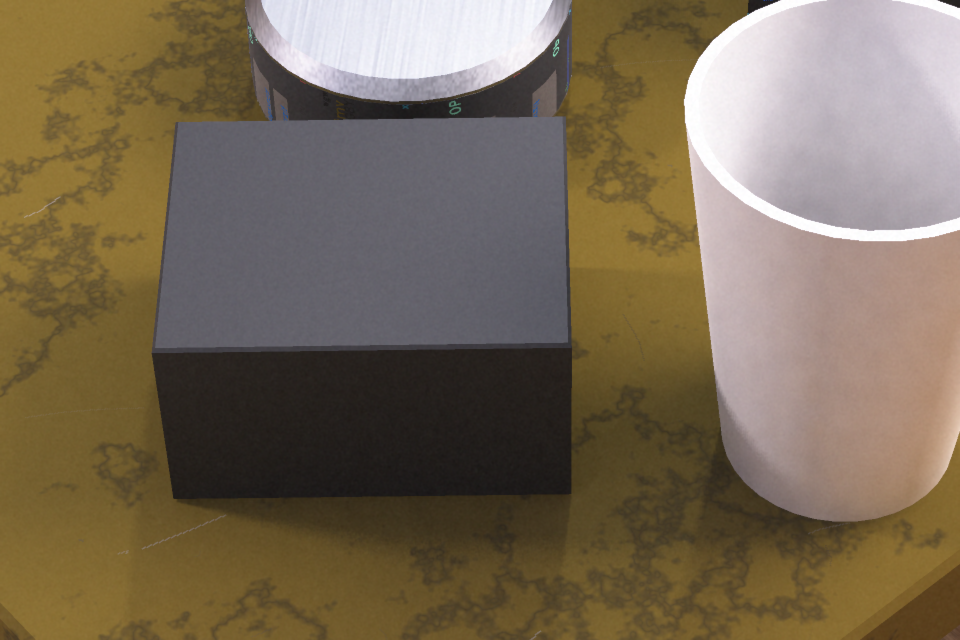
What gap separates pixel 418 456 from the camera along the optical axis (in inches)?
27.26

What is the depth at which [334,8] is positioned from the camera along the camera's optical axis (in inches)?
30.31

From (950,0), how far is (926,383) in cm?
15.9

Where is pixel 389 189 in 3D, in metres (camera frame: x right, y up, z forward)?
(-0.021, 0.030, 0.700)

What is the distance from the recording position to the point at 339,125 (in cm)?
71.5

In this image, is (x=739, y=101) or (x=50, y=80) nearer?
(x=739, y=101)

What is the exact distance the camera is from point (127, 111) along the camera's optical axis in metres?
0.797

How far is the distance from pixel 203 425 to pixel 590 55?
0.594 ft

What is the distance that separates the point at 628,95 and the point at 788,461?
15.0 cm

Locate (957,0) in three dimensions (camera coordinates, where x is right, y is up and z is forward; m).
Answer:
(0.124, 0.083, 0.780)

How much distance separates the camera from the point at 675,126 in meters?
0.788

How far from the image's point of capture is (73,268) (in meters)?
0.757

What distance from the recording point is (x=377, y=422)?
68.4cm

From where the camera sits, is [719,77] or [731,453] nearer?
[719,77]

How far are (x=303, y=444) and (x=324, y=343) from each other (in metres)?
0.033

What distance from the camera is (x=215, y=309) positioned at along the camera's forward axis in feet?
2.213

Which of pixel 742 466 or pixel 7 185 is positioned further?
pixel 7 185
